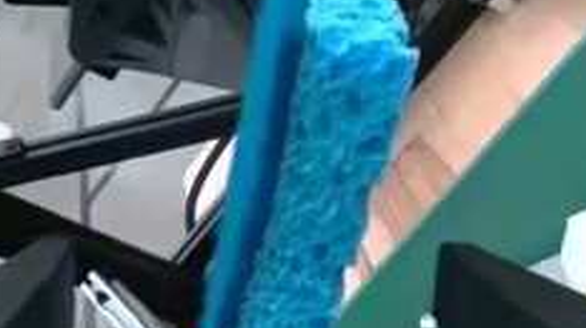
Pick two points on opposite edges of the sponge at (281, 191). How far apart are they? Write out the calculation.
True size ≈ 1.4 cm
Opposite edges: (228, 181), (366, 208)
Apparent size = √((366 - 228)² + (208 - 181)²) = 141 px
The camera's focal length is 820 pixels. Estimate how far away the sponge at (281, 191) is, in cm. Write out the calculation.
Depth = focal length · true size / apparent size = 820 · 1.4 / 141 = 8.1 cm
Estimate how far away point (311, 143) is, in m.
0.074
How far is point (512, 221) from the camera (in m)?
0.296
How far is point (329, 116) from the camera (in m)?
0.072
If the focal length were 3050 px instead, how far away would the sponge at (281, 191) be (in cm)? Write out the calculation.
Depth = focal length · true size / apparent size = 3050 · 1.4 / 141 = 30.3 cm
